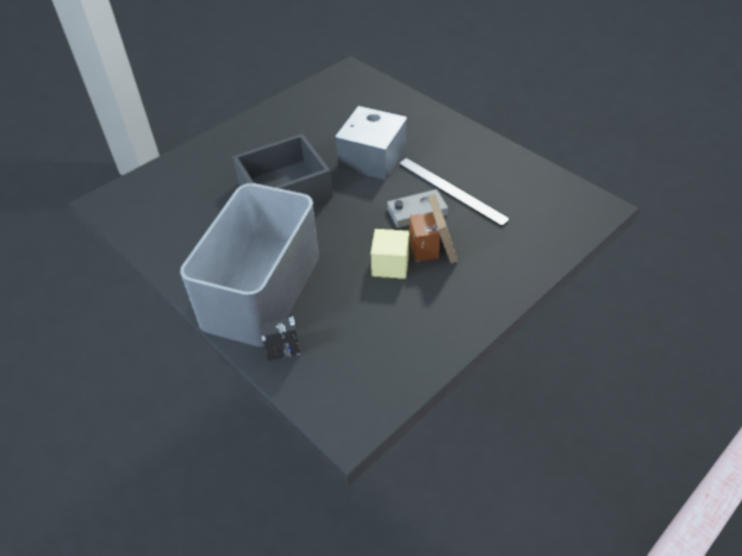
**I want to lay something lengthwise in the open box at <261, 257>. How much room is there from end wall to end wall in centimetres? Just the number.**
20.0

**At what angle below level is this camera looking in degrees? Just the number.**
48

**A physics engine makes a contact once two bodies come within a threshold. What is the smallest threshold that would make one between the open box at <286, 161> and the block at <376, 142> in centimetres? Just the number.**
4.4

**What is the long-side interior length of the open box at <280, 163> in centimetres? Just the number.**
12.0

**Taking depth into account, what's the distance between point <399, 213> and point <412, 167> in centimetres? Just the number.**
13.8

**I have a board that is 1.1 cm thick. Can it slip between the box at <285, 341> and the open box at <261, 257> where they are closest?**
nope

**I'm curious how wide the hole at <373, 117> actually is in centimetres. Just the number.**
2.8

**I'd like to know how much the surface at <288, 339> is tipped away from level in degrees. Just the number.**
90

